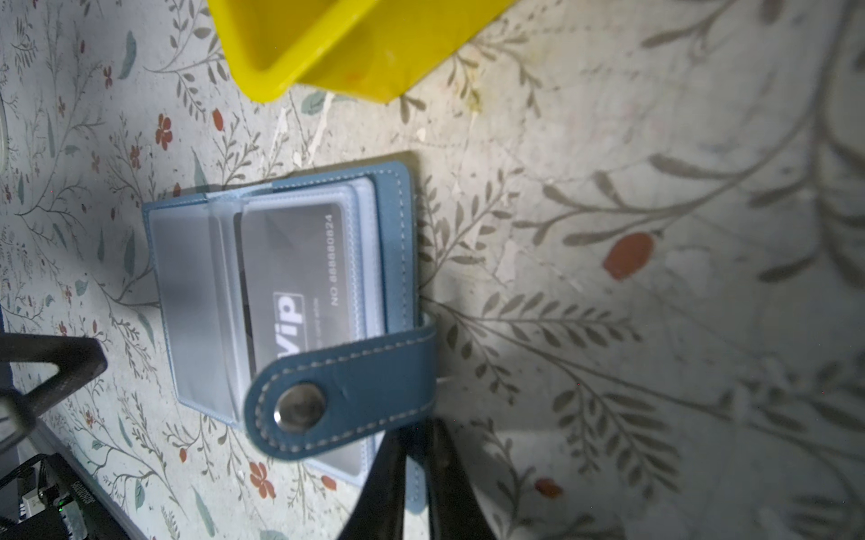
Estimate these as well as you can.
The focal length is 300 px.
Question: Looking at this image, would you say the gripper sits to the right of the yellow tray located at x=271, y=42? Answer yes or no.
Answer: yes

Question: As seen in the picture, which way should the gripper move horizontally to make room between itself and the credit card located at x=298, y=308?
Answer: right

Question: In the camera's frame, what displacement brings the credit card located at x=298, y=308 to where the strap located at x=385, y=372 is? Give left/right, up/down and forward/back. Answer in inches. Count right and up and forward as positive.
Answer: 1.3, -0.4, -1.4

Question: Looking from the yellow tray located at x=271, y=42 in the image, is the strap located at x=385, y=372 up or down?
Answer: down

